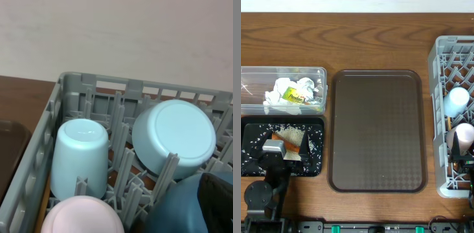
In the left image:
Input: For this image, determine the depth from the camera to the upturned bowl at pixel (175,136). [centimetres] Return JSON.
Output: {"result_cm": 29.0}
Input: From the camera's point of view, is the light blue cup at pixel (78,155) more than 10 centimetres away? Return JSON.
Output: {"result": true}
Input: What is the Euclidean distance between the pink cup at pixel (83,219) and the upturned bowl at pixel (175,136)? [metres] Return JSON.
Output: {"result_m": 0.182}
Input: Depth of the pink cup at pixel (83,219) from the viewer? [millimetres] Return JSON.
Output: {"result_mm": 145}
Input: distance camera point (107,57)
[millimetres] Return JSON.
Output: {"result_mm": 576}
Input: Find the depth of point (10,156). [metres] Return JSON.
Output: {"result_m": 0.313}
